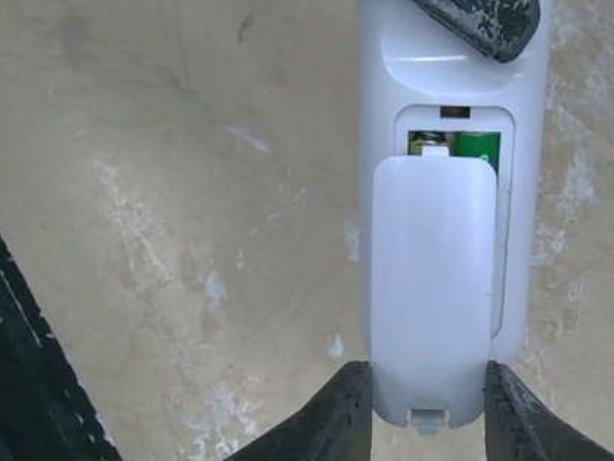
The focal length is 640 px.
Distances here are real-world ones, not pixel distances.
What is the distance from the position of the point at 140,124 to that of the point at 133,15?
5.0 centimetres

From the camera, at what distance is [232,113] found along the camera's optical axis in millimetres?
305

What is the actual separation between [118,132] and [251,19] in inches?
3.09

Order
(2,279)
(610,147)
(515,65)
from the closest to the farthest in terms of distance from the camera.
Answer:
(515,65), (610,147), (2,279)

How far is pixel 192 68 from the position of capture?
0.31 metres

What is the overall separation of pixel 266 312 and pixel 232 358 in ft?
0.08

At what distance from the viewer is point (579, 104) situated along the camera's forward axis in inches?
10.91

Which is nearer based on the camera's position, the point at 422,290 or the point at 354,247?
the point at 422,290

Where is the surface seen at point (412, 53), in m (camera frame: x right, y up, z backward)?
(0.023, 0.039, -0.141)

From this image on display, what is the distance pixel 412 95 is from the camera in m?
0.14

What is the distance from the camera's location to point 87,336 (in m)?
0.31

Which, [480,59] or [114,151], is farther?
[114,151]

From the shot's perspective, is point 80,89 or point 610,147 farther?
point 80,89

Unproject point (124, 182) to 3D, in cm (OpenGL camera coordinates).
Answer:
(-7.9, 2.1, -31.1)

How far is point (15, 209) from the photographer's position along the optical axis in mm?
319

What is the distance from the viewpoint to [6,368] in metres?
0.32

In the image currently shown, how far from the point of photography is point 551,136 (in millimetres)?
278

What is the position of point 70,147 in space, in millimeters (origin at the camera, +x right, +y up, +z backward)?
(-104, 37, -317)

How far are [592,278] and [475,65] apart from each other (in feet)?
0.56

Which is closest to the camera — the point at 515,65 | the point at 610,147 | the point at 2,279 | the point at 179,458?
the point at 515,65

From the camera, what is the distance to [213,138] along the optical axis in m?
0.31

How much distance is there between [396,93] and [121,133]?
197 millimetres

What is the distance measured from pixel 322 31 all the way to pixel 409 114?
168 millimetres
